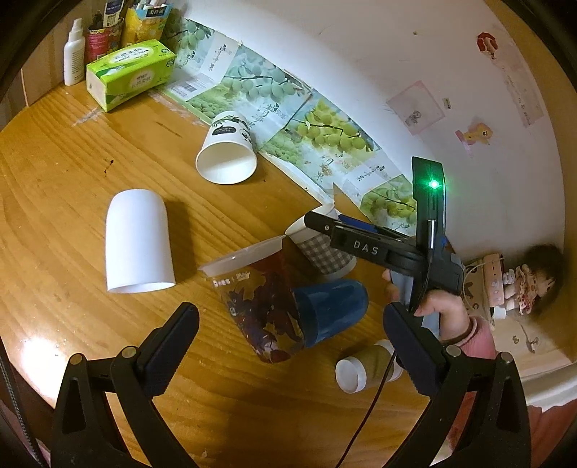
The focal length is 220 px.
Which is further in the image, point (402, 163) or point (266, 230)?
point (402, 163)

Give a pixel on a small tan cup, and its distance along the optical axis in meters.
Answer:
(364,365), 0.238 meters

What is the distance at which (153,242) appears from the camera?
0.16 metres

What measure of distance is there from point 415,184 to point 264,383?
0.25 m

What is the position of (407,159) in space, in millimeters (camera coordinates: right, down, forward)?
(202, -139, 322)

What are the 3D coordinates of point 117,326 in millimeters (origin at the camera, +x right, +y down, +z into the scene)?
(-167, 83, 154)

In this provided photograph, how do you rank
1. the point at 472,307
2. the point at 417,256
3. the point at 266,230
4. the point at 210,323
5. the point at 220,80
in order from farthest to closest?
the point at 472,307, the point at 220,80, the point at 266,230, the point at 210,323, the point at 417,256

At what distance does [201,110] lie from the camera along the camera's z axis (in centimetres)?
28.4

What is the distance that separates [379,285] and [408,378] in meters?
0.23

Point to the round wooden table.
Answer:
(54,180)

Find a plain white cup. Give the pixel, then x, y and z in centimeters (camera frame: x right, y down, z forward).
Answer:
(137, 235), at (-12.4, -0.4, 14.9)

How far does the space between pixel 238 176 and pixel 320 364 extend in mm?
269

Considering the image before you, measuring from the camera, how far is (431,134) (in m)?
0.27

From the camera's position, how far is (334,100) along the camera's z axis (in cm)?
29.4

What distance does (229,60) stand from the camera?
0.28 m

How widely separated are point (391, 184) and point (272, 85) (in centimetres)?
27.7

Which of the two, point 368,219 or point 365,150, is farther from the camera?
point 368,219

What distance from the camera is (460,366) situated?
5.2 centimetres

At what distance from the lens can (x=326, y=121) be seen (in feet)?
1.09

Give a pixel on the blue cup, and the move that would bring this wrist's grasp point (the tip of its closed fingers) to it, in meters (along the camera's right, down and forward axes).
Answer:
[331,311], offset (0.046, 0.041, 0.096)

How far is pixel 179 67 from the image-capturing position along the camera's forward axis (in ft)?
0.94
